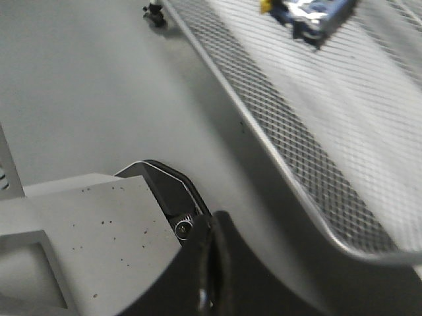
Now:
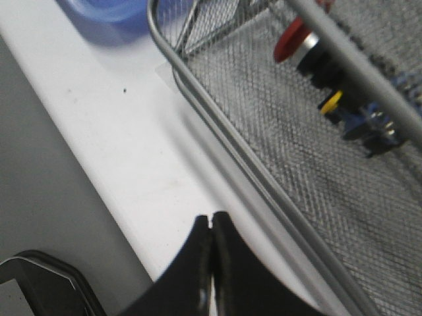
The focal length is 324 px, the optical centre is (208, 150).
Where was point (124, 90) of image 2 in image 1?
out of view
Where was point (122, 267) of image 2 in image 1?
[225, 179]
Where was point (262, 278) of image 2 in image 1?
on the gripper
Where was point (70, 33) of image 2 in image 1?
out of view
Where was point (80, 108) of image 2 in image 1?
out of view
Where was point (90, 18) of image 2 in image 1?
out of view
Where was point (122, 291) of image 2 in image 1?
[225, 199]
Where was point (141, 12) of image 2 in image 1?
out of view
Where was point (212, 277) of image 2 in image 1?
on the gripper
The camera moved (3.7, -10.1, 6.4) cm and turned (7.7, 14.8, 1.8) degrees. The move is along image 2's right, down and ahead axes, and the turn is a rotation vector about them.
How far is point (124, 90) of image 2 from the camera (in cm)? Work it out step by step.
Match in image 1: out of view, so can't triangulate
Estimated depth: about 28.1 cm
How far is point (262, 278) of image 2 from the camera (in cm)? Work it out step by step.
Match in image 1: it moves with the camera, so can't triangulate
Estimated depth: about 7.2 cm
